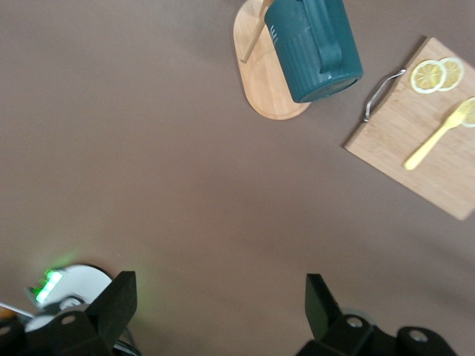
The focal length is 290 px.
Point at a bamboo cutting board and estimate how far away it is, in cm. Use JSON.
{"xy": [408, 116], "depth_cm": 55.2}
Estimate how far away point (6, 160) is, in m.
0.60
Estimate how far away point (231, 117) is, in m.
0.57
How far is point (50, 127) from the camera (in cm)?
57.1
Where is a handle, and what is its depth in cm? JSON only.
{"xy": [322, 27], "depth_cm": 25.6}
